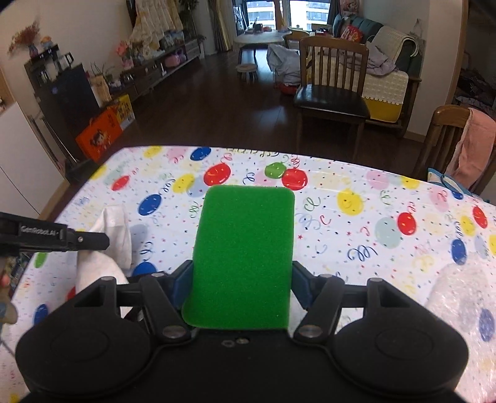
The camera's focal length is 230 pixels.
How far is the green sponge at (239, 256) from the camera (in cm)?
14.1
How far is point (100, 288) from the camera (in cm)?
8.2
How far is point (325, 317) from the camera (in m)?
0.07
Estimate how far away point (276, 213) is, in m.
0.15
